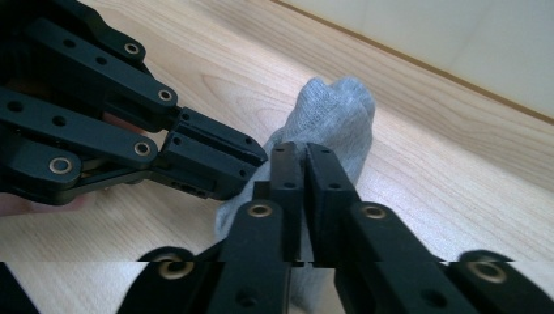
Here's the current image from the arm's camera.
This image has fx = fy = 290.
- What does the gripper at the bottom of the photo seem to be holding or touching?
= Its fingers seem to be closed on a piece of soft grey fabric.
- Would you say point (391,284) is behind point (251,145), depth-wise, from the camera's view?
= Nope.
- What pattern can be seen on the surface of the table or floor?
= It has a light wood grain pattern.
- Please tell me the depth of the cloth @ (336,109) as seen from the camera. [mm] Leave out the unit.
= 91
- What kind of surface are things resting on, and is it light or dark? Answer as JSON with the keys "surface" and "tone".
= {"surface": "wood-grain surface", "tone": "light"}
